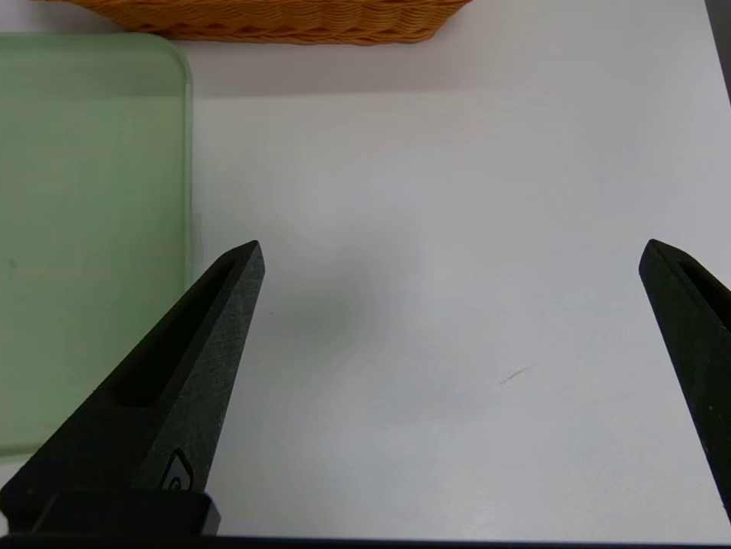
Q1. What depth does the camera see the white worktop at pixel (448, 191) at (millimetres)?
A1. ~340 mm

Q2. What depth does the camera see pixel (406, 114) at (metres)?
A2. ~0.35 m

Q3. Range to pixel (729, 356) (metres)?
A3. ~0.08 m

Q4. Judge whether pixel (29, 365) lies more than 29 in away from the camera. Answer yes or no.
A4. no

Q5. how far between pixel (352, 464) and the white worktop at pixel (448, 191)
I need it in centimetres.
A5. ~19 cm

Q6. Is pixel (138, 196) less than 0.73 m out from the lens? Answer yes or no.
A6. yes

